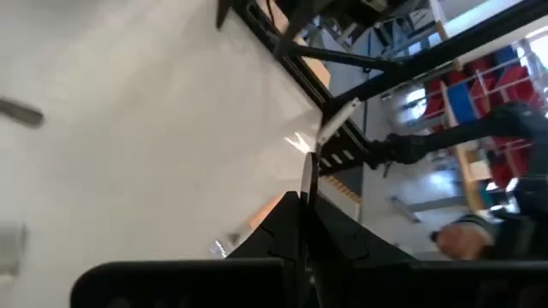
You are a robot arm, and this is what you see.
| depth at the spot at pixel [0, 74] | 11.5 in |
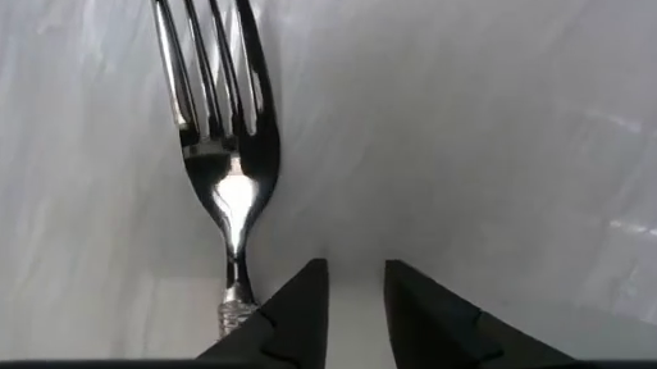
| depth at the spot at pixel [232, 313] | 4.6 in |
